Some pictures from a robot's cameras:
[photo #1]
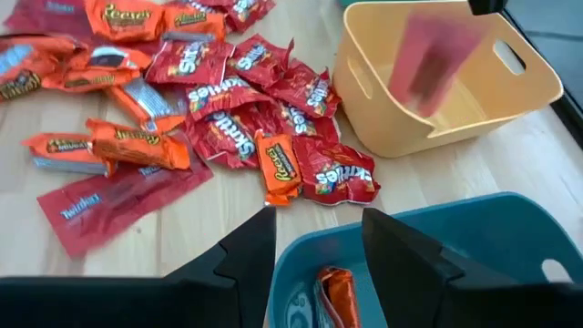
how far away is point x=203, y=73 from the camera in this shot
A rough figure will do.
Roughly 26 cm.
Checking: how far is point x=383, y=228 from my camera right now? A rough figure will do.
It's roughly 9 cm from the lens.
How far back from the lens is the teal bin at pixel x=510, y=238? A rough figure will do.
22 cm.
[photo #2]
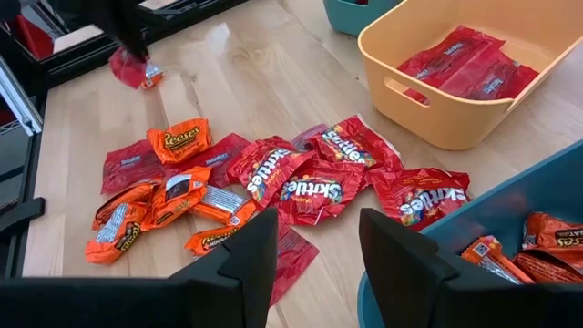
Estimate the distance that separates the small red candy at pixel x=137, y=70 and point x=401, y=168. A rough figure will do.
Straight line: 29 cm.
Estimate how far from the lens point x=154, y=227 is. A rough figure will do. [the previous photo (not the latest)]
About 22 cm from the camera.
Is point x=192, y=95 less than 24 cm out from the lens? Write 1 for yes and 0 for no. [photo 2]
0
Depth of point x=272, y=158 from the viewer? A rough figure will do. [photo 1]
I'd say 25 cm.
